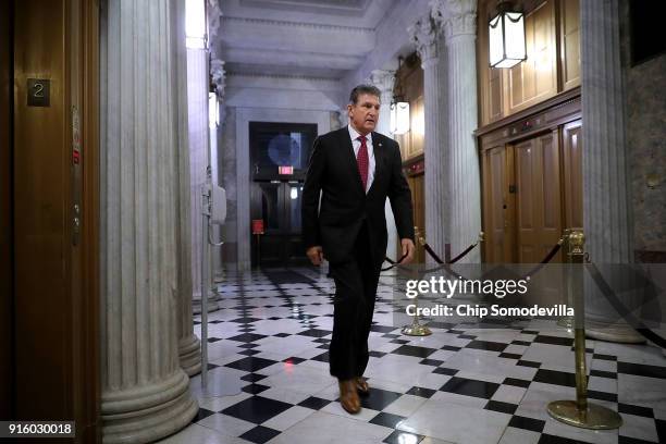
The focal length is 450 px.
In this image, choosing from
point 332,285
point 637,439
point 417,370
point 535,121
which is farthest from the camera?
point 332,285

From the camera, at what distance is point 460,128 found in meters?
7.27

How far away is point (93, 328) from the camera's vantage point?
218 centimetres

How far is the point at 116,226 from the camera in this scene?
2.32m

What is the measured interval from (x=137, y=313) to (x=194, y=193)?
3.82 metres

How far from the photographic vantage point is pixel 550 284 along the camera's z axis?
5840mm

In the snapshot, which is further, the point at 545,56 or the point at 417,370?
the point at 545,56

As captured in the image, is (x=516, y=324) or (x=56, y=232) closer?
(x=56, y=232)

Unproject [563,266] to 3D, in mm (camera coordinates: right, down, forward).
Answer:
(2840, 544, 5566)

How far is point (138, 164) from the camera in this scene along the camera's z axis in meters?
2.36

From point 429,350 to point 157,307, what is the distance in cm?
247

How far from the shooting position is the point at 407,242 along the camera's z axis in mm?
2820

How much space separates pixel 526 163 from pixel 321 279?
5.68m

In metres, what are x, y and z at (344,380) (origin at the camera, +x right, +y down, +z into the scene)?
(0.07, 0.93, 2.65)

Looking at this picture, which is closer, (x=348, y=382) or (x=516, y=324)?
(x=348, y=382)

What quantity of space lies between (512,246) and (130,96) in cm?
569

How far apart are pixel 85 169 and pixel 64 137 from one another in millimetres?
262

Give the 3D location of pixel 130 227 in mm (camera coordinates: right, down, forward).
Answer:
(-1050, 31, 2334)

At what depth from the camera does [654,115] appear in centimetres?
396

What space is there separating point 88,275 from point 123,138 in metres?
0.71

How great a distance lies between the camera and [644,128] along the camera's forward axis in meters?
4.07

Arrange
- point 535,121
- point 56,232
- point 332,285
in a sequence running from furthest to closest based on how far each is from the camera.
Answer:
point 332,285 > point 535,121 > point 56,232

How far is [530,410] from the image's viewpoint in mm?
2592
